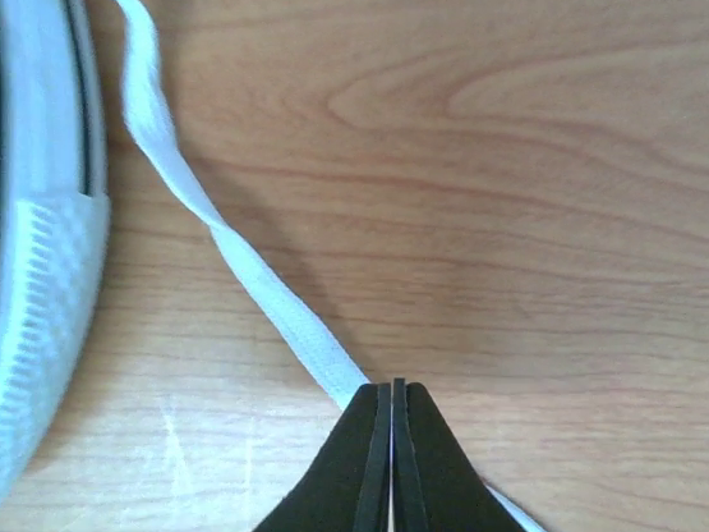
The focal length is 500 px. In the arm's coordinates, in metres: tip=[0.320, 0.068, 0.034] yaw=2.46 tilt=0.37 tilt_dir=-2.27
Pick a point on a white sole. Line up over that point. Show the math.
White sole: at (54, 221)
Where the gripper would land: (390, 366)
Offset right in the image ≈ -0.065 m
Offset up in the image ≈ 0.035 m
Image right, in the arm's axes = (cos(yaw), sin(yaw)) = (cos(2.46), sin(2.46)) = (-0.777, 0.630)
Image up, in the arm's axes = (-sin(yaw), cos(yaw)) = (-0.630, -0.777)
Move = offset right · image right + offset up · image up = -0.065 · (-0.777, 0.630) + 0.035 · (-0.630, -0.777) = (0.028, -0.068) m
Goal = tip + move = (0.320, 0.068) + (0.028, -0.068) = (0.348, 0.000) m
Distance to move = √(0.028² + (-0.068)²) = 0.074 m
Lined up before the move (within 0.02 m)? 0.074 ≥ 0.02, so no
